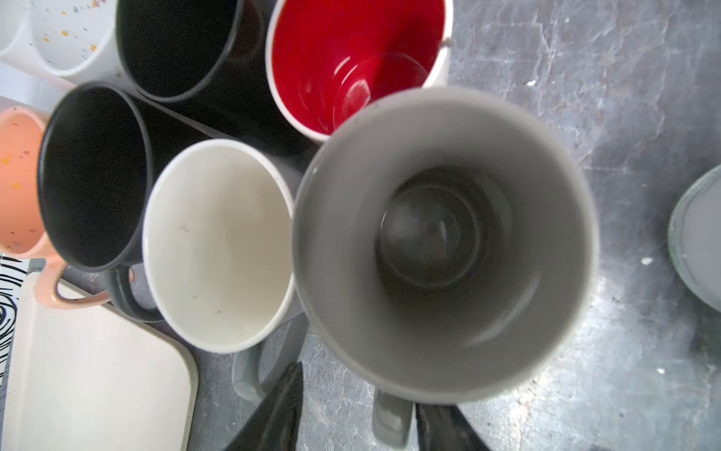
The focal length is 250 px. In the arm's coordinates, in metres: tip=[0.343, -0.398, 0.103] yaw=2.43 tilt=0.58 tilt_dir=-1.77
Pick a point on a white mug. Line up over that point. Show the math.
White mug: pixel (219, 212)
Spot straight below the gripper: (393, 308)
Error right in the picture ≈ -0.078 m
Error up in the picture ≈ 0.060 m
Picture right, in the arm's axes = (cos(yaw), sin(yaw)) = (cos(2.43), sin(2.43)) = (-0.757, 0.653)
Picture up, in the arm's axes = (-sin(yaw), cos(yaw)) = (-0.653, -0.757)
Move = error right × picture right + error up × picture up = -0.078 × (-0.757, 0.653) + 0.060 × (-0.653, -0.757) = (0.020, -0.096) m
Target = tip + move = (0.343, -0.398) + (0.020, -0.096) = (0.363, -0.494) m
Distance to move = √(0.020² + (-0.096)²) = 0.098 m
Lined up before moving (within 0.02 m)? 0.098 ≥ 0.02, so no
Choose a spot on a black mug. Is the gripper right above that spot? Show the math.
Black mug: pixel (111, 139)
Spot straight below the gripper: (393, 308)
Error right in the picture ≈ -0.160 m
Error up in the picture ≈ 0.104 m
Picture right, in the arm's axes = (cos(yaw), sin(yaw)) = (cos(2.43), sin(2.43)) = (-0.757, 0.653)
Picture up, in the arm's axes = (-sin(yaw), cos(yaw)) = (-0.653, -0.757)
Move = error right × picture right + error up × picture up = -0.160 × (-0.757, 0.653) + 0.104 × (-0.653, -0.757) = (0.053, -0.183) m
Target = tip + move = (0.343, -0.398) + (0.053, -0.183) = (0.396, -0.581) m
Distance to move = √(0.053² + (-0.183)²) = 0.191 m
Lined up (within 0.02 m)? 0.191 ≥ 0.02, so no
